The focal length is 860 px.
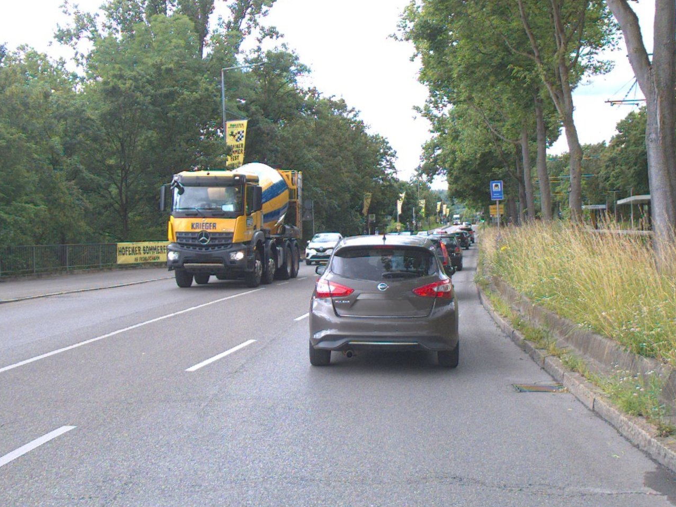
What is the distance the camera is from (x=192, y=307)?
1828 cm

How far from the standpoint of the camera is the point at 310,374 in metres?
9.59

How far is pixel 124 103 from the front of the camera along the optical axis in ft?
139

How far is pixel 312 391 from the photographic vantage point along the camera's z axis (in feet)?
28.2

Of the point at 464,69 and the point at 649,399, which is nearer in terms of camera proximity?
the point at 649,399

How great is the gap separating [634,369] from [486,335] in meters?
5.28

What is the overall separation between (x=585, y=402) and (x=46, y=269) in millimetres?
28641

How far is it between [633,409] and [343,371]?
375 cm

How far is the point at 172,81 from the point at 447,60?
20302 millimetres

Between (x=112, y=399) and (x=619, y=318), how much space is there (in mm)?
5147

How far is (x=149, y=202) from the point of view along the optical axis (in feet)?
169

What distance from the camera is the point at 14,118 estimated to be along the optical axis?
123 ft

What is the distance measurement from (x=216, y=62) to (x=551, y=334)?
4723cm

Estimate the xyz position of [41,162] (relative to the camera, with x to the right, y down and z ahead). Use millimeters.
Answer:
(-12538, -3656, 36159)

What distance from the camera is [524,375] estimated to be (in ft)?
31.6

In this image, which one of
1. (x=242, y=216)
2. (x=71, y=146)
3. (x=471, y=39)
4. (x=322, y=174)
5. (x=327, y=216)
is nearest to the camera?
(x=471, y=39)

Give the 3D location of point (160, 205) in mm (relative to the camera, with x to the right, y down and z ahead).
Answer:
(-10838, -2762, 52251)

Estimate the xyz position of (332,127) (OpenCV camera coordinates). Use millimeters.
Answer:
(-468, -10705, 76305)

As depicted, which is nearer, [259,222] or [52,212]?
[259,222]

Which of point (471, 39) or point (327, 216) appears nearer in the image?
point (471, 39)

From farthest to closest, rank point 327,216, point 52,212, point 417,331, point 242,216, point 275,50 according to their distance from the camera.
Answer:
point 327,216 > point 275,50 > point 52,212 > point 242,216 > point 417,331

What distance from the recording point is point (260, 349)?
11730mm

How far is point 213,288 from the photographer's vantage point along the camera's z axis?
81.0 ft
